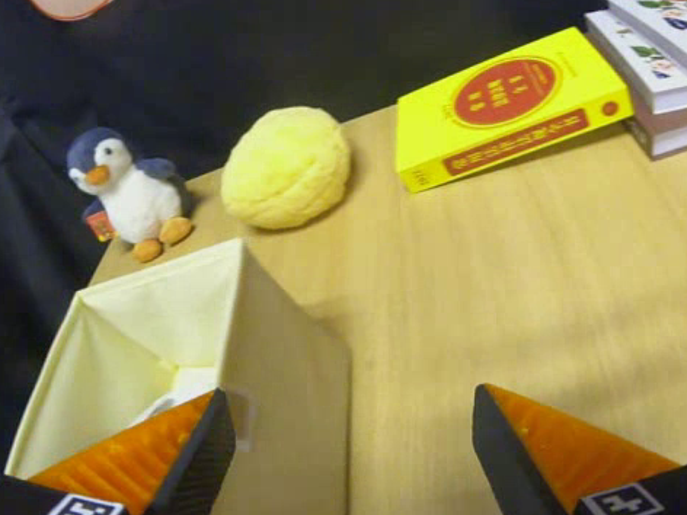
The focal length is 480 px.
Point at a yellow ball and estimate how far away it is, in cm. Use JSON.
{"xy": [287, 166], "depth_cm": 51.4}
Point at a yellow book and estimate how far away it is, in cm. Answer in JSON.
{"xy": [513, 105], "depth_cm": 47.6}
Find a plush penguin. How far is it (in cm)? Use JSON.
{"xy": [127, 192], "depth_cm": 63.1}
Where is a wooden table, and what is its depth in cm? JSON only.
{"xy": [564, 272], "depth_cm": 36.1}
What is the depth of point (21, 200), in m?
0.870
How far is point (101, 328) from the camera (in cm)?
37.0
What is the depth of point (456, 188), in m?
0.499
